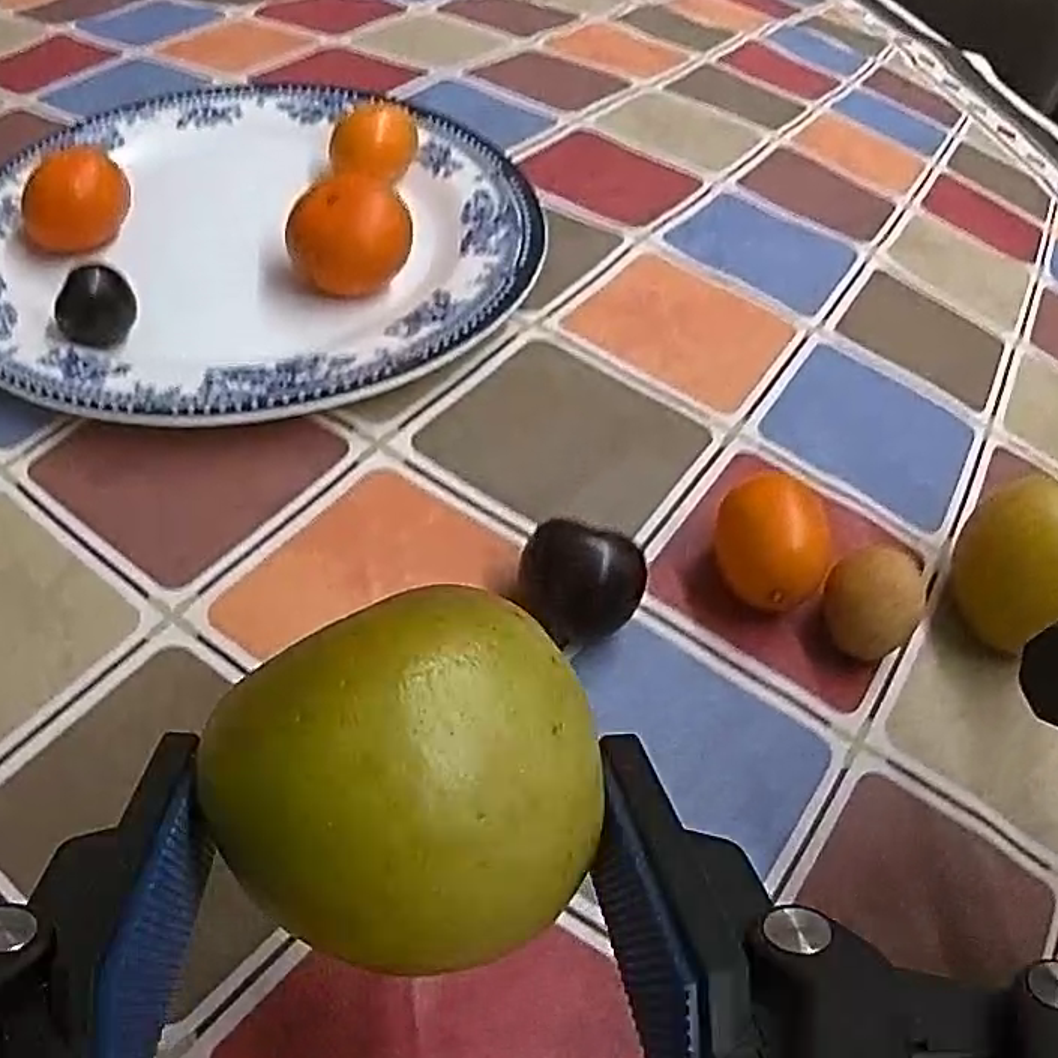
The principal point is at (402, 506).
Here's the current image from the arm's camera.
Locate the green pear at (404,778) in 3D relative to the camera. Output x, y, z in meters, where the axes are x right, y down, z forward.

(0.001, 0.025, 0.088)

